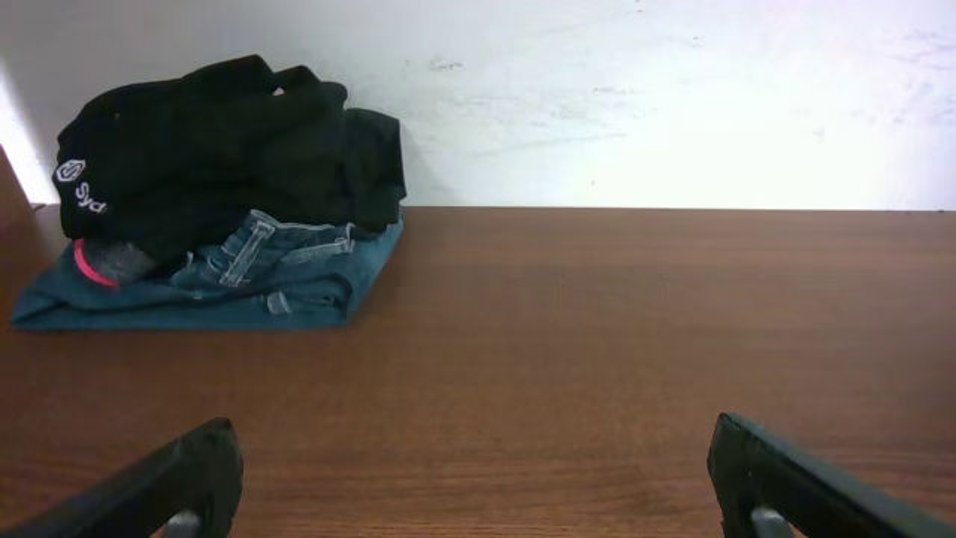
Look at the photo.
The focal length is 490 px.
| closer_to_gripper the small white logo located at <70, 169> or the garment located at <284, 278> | the garment |
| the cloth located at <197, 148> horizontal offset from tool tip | 213 millimetres left |
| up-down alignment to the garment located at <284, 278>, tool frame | 107 millimetres down |
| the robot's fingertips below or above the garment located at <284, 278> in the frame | below |
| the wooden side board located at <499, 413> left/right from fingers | 14 millimetres right |
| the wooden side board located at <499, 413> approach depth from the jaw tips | 180 millimetres |
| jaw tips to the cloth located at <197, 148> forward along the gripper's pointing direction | 296 millimetres |
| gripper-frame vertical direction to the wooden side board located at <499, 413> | down |
